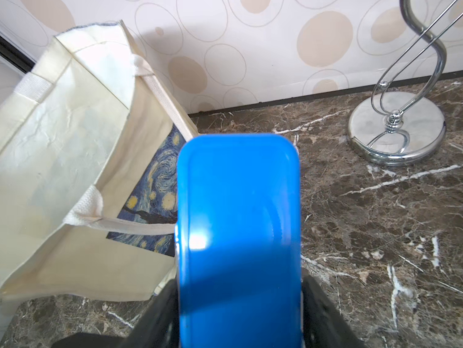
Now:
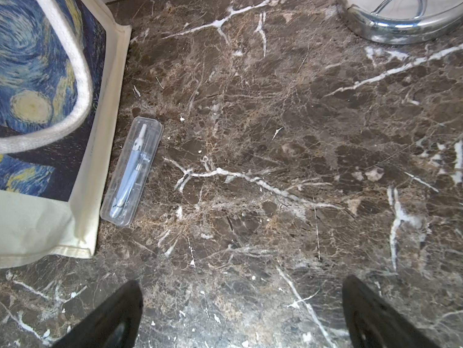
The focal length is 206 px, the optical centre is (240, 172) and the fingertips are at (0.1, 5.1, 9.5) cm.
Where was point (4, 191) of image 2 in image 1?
[152, 252]
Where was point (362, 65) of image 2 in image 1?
[365, 177]
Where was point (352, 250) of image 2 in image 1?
[364, 310]
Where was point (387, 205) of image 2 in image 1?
[387, 278]
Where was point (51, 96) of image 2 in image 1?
[176, 193]
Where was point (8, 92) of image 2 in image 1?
[162, 195]
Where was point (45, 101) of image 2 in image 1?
[173, 196]
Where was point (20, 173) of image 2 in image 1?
[160, 240]
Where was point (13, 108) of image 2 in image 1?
[162, 203]
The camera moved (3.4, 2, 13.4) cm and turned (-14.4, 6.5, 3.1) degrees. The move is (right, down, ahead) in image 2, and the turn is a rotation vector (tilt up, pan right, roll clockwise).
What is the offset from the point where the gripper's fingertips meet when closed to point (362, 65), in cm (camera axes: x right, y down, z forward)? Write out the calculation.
Same point in image 1: (365, 177)
Lens distortion: small, but non-square pixels can throw off triangulation
Depth ≈ 23.6 cm
Right of the camera ≈ 14.0 cm
Down from the camera ≈ -11.4 cm
From the fingertips = (right, down, depth) − fingertips = (14.0, -11.4, 23.6) − (0.1, 5.1, 9.5) = (13.9, -16.5, 14.1) cm
Would closing now pinch that exact spot? no
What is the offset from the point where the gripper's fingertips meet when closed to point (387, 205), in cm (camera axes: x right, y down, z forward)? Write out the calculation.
Same point in image 1: (387, 278)
Lens distortion: small
With the camera's turn undone = (387, 278) rotated by (14.4, -6.5, -3.1) degrees = (348, 208)
Parallax in x = 348 − 387 = -39 px
Pixels from centre = 348 − 240 = 108 px
Depth = (focal length × move right − pixels from centre × move ahead) / parallax = (206 × 3.4 − 108 × 13.4) / (-39) = (700.4 − 1447.2) / (-39) = -746.8 / (-39) = 19.1 cm
Right of the camera ≈ 13.6 cm
Down from the camera ≈ 2.9 cm
From the fingertips = (right, down, depth) − fingertips = (13.6, 2.9, 19.1) − (0.1, 5.1, 9.5) = (13.5, -2.2, 9.6) cm
Would closing now pinch that exact spot? no
